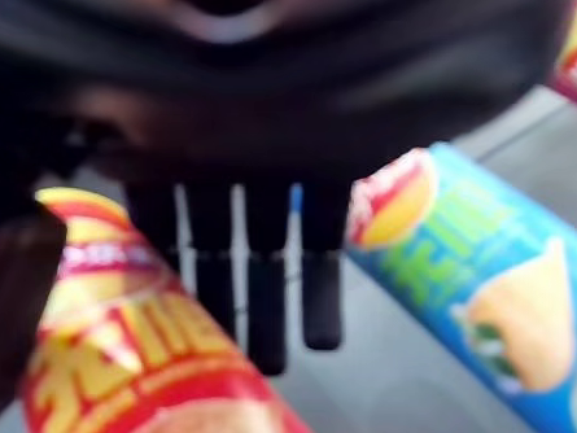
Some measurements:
Q1. What distance is the point at [542, 42] from the camera at in cm?
A1. 6.0 cm

Q2. How far is the point at [134, 204] from where the picture was taken in cm?
A2. 10.2 cm

Q3. Work out how far the point at [135, 200] is from the camera's viewpoint. Report lengths in cm.
A3. 10.1 cm

Q4. i need the depth for the point at [422, 364]
Report lengths in cm.
A4. 26.5 cm

Q5. Could you figure out which of the point at [455, 424] and the point at [464, 296] is farther away?
A5. the point at [455, 424]

Q6. What's the z-distance of the point at [403, 431] from the camera in cm?
A6. 23.6 cm

Q7. Checking: how far is the point at [134, 204] from the point at [455, 424] in cm?
A7. 23.9 cm

